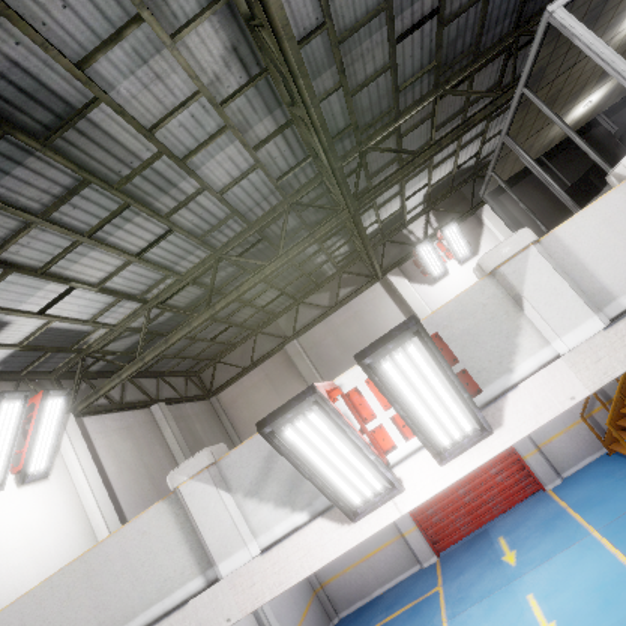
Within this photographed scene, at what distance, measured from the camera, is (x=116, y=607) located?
5.51 m

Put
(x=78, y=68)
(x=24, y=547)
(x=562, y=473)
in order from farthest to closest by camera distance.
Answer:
(x=562, y=473) > (x=24, y=547) > (x=78, y=68)

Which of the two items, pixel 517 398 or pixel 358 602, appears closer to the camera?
pixel 517 398

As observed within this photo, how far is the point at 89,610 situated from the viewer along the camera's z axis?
18.3 ft

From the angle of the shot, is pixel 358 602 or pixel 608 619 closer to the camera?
pixel 608 619

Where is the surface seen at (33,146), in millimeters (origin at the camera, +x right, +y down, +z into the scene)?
(-3170, -1895, 5060)

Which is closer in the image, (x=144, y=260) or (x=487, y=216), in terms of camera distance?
(x=144, y=260)

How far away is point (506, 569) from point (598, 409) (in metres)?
5.89

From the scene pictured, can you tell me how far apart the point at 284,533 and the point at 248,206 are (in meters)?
6.16

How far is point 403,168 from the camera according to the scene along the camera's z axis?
9.56m

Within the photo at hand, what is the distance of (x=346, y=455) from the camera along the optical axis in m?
4.47

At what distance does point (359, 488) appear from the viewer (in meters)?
4.80

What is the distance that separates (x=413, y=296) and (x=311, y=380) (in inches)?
179

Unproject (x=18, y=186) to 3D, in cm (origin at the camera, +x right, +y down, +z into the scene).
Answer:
(-363, -156, 553)

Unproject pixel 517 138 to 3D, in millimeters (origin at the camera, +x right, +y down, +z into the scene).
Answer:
(3640, -3164, 8611)

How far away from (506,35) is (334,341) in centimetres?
1066

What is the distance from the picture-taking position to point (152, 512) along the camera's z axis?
5.55m

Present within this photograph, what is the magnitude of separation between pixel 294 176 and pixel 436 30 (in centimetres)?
356

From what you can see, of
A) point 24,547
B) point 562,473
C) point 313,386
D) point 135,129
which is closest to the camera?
point 313,386

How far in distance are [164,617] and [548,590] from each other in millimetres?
8473

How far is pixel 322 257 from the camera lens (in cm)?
1505

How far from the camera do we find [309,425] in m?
4.23

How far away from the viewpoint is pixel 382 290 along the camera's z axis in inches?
673
